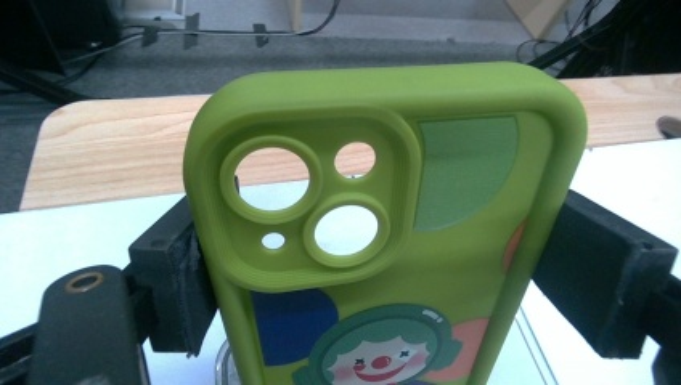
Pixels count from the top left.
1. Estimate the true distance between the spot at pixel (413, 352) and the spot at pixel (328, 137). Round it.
6 centimetres
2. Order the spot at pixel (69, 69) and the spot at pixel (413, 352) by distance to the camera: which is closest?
the spot at pixel (413, 352)
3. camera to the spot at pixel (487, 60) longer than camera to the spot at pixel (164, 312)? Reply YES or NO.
YES
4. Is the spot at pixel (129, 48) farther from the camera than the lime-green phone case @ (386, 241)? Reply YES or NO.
YES
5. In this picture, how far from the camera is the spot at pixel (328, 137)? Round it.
6 centimetres
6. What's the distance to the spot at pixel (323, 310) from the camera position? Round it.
8 centimetres
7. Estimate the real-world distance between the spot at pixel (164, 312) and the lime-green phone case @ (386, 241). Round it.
5 centimetres
